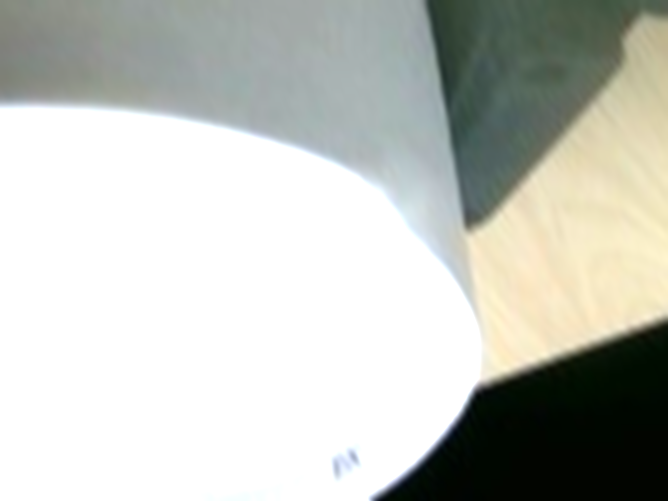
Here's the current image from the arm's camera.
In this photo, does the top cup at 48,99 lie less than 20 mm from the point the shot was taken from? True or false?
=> False.
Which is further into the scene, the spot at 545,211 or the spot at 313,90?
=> spot at 545,211
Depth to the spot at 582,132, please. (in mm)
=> 377
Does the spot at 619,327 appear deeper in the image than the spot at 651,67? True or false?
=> True.
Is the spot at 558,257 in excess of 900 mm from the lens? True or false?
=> False.
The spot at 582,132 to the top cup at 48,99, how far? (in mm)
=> 344
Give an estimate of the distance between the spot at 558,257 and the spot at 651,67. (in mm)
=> 107
